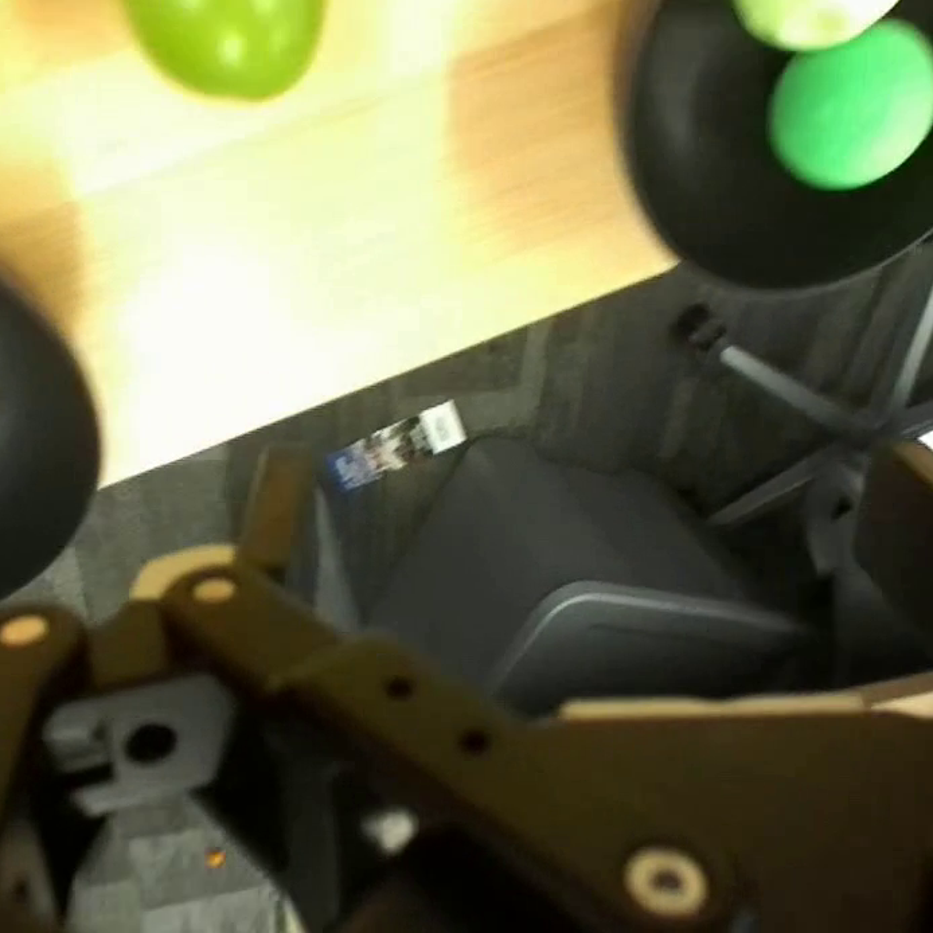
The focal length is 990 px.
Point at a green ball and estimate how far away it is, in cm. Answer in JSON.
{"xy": [855, 101], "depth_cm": 35.9}
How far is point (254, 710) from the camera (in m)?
0.10
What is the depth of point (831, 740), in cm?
9.0
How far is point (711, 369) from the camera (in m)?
1.39
